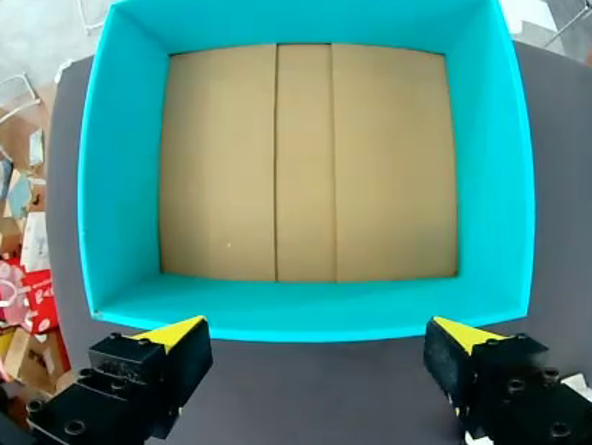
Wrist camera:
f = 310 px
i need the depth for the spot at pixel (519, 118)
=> 184 mm or so.
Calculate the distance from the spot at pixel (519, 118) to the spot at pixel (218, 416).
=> They're about 497 mm apart.
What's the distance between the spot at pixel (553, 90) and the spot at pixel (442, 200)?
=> approx 278 mm
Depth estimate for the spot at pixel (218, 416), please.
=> Roughly 363 mm from the viewpoint.
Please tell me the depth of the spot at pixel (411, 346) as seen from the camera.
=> Approximately 339 mm.
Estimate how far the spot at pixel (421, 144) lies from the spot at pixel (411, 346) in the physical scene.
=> I get 246 mm.
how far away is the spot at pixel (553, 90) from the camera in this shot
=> The camera is 303 mm from the spot at pixel (553, 90).
